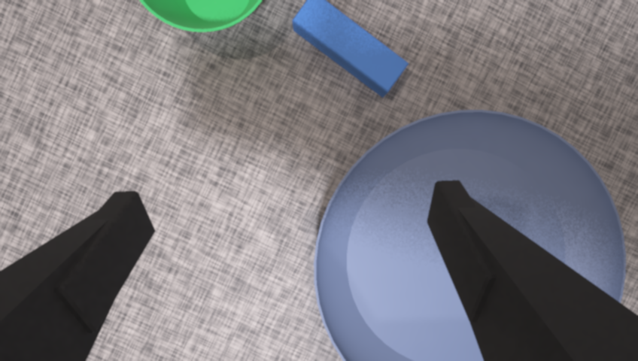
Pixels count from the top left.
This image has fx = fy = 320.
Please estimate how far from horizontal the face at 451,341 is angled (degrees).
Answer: Around 0 degrees
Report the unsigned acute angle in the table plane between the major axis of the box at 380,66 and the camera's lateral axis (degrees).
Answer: Around 36 degrees
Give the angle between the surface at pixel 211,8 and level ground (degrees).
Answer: Around 0 degrees
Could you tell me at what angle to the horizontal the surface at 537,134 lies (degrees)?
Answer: Around 54 degrees
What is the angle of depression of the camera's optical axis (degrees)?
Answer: Around 88 degrees
